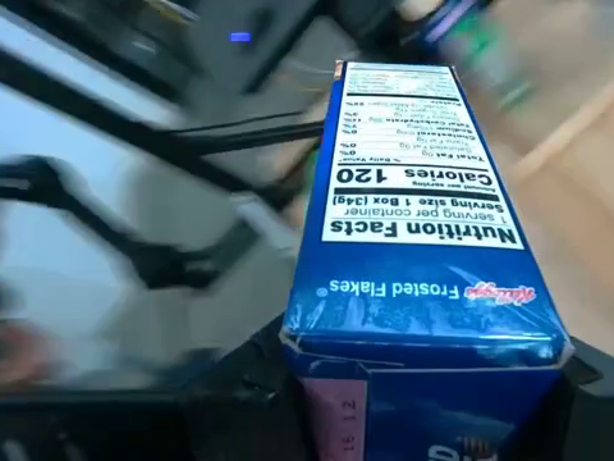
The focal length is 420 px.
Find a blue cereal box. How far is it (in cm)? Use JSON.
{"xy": [426, 345], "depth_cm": 6.0}
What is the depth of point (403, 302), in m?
0.066
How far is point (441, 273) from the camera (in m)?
0.071
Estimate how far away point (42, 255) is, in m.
1.814
